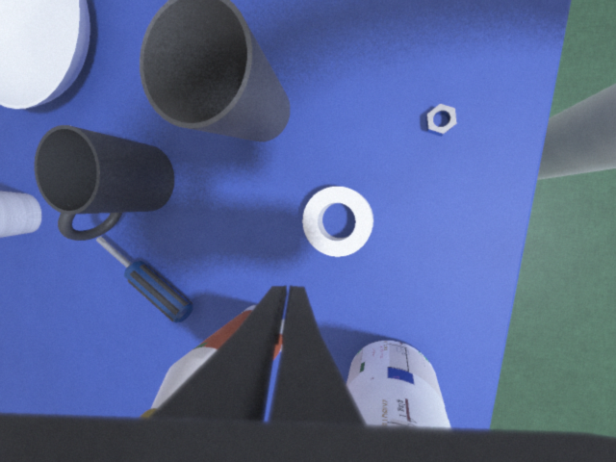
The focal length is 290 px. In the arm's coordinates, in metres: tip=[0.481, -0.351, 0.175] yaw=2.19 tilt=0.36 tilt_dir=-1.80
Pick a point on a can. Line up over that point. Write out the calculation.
Can: at (396, 386)
Going straight down, the gripper lands at: (340, 243)
Offset right in the picture ≈ 0.046 m
Offset up in the picture ≈ -0.085 m
Picture right, in the arm's axes = (cos(yaw), sin(yaw)) = (cos(2.19), sin(2.19)) = (-0.580, 0.814)
Picture up, in the arm's axes = (-sin(yaw), cos(yaw)) = (-0.814, -0.580)
Move = offset right × picture right + offset up × picture up = 0.046 × (-0.580, 0.814) + (-0.085) × (-0.814, -0.580) = (0.043, 0.087) m
Target = tip + move = (0.481, -0.351) + (0.043, 0.087) = (0.524, -0.264) m
Distance to move = √(0.043² + 0.087²) = 0.097 m
Lined up before moving (within 0.02 m)? 0.097 ≥ 0.02, so no
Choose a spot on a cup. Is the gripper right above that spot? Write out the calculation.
Cup: at (211, 72)
Going straight down, the gripper lands at: (340, 243)
Offset right in the picture ≈ -0.100 m
Offset up in the picture ≈ 0.134 m
Picture right, in the arm's axes = (cos(yaw), sin(yaw)) = (cos(2.19), sin(2.19)) = (-0.580, 0.814)
Picture up, in the arm's axes = (-sin(yaw), cos(yaw)) = (-0.814, -0.580)
Move = offset right × picture right + offset up × picture up = -0.100 × (-0.580, 0.814) + 0.134 × (-0.814, -0.580) = (-0.051, -0.159) m
Target = tip + move = (0.481, -0.351) + (-0.051, -0.159) = (0.430, -0.510) m
Distance to move = √((-0.051)² + (-0.159)²) = 0.167 m
Lined up (within 0.02 m)? 0.167 ≥ 0.02, so no
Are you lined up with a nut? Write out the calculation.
Nut: at (441, 111)
Going straight down, the gripper lands at: (340, 243)
Offset right in the picture ≈ 0.074 m
Offset up in the picture ≈ 0.103 m
Picture right, in the arm's axes = (cos(yaw), sin(yaw)) = (cos(2.19), sin(2.19)) = (-0.580, 0.814)
Picture up, in the arm's axes = (-sin(yaw), cos(yaw)) = (-0.814, -0.580)
Move = offset right × picture right + offset up × picture up = 0.074 × (-0.580, 0.814) + 0.103 × (-0.814, -0.580) = (-0.127, 0.000) m
Target = tip + move = (0.481, -0.351) + (-0.127, 0.000) = (0.354, -0.351) m
Distance to move = √((-0.127)² + 0.000²) = 0.127 m
Lined up (within 0.02 m)? 0.127 ≥ 0.02, so no
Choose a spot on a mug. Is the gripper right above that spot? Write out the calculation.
Mug: at (117, 180)
Going straight down, the gripper lands at: (340, 243)
Offset right in the picture ≈ -0.177 m
Offset up in the picture ≈ 0.050 m
Picture right, in the arm's axes = (cos(yaw), sin(yaw)) = (cos(2.19), sin(2.19)) = (-0.580, 0.814)
Picture up, in the arm's axes = (-sin(yaw), cos(yaw)) = (-0.814, -0.580)
Move = offset right × picture right + offset up × picture up = -0.177 × (-0.580, 0.814) + 0.050 × (-0.814, -0.580) = (0.062, -0.173) m
Target = tip + move = (0.481, -0.351) + (0.062, -0.173) = (0.543, -0.524) m
Distance to move = √(0.062² + (-0.173)²) = 0.184 m
Lined up (within 0.02 m)? 0.184 ≥ 0.02, so no
